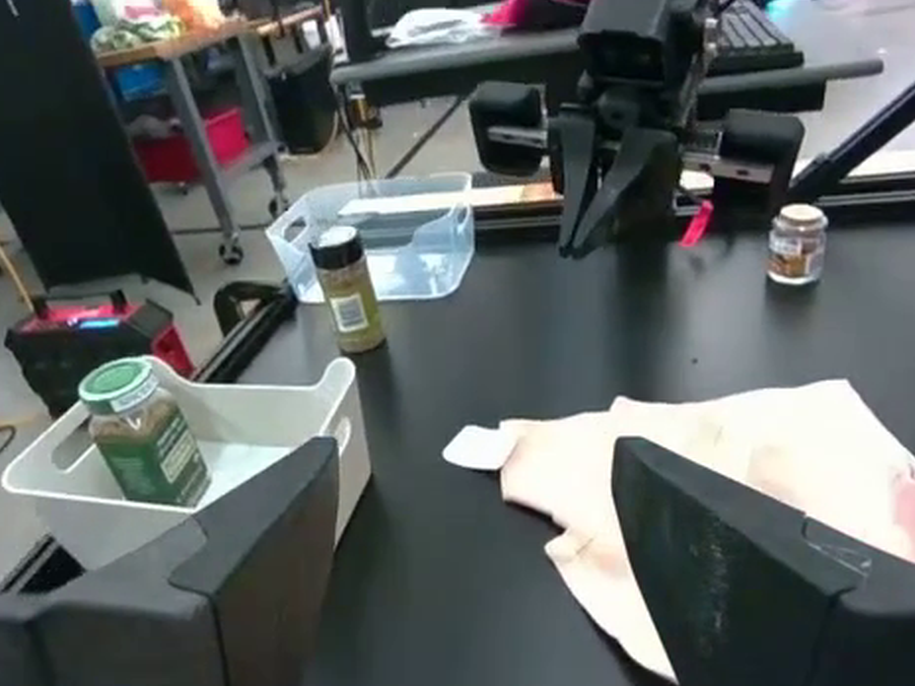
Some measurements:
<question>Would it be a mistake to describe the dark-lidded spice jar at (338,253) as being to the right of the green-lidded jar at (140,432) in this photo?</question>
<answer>no</answer>
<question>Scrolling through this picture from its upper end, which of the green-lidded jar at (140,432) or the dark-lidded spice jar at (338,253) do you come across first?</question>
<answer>the dark-lidded spice jar</answer>
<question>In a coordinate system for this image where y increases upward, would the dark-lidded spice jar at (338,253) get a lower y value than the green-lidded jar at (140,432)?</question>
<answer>no</answer>
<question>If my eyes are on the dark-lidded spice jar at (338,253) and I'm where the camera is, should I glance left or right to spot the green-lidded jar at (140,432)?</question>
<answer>left</answer>
